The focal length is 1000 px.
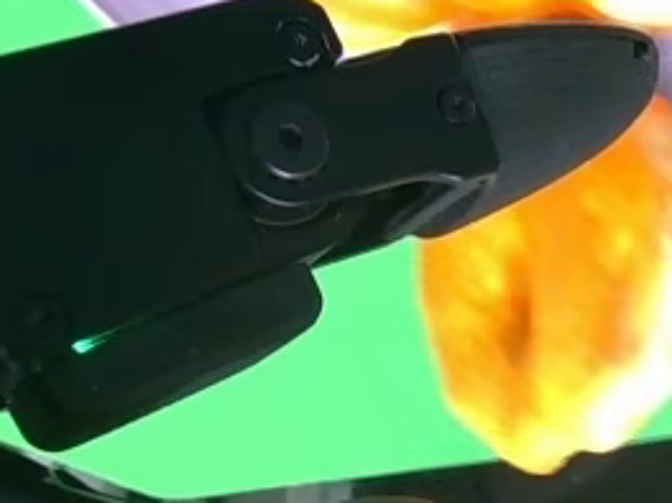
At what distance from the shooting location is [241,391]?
1.673 ft

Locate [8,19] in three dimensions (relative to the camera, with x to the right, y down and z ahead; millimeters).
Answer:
(-86, -61, 297)

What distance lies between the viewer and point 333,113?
88 mm

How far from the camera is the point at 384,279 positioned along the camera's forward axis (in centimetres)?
40.1

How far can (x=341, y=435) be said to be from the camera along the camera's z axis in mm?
559

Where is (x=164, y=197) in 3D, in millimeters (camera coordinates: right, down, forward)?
(-13, -4, 82)

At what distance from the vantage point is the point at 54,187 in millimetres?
77

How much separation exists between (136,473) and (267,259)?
58.0cm

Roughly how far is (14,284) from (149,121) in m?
0.016

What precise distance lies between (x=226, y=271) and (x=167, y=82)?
0.015m

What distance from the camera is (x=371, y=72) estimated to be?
0.297 ft

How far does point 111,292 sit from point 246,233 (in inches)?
0.49

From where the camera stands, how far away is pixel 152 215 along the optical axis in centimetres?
8.1

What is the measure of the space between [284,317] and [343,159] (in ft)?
0.047

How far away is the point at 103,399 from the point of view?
0.078m

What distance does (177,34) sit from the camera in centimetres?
8.4

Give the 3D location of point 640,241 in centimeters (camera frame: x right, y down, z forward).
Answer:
(6.1, -0.2, 19.4)

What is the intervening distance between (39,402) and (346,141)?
0.106 feet
